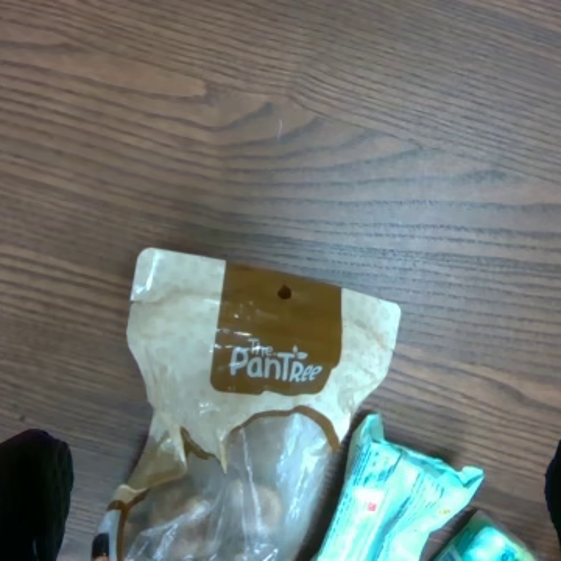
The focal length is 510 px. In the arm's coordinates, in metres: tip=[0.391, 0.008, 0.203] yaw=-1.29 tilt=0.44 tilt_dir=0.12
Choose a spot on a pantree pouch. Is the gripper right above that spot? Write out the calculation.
Pantree pouch: pixel (262, 345)
Where the gripper would land: (278, 343)
Offset right in the picture: about -0.008 m
Offset up in the picture: about -0.001 m
Picture right, in the arm's axes = (cos(yaw), sin(yaw)) = (cos(-1.29), sin(-1.29)) = (0.277, -0.961)
Picture up, in the arm's axes = (-sin(yaw), cos(yaw)) = (0.961, 0.277)
Move = offset right * picture right + offset up * picture up = -0.008 * (0.277, -0.961) + (-0.001) * (0.961, 0.277) = (-0.003, 0.007) m
Target = tip + move = (0.391, 0.008) + (-0.003, 0.007) = (0.388, 0.015) m
Distance to move = sqrt((-0.003)^2 + 0.007^2) = 0.008 m
Lined up (within 0.02 m)? 0.008 < 0.02, so yes
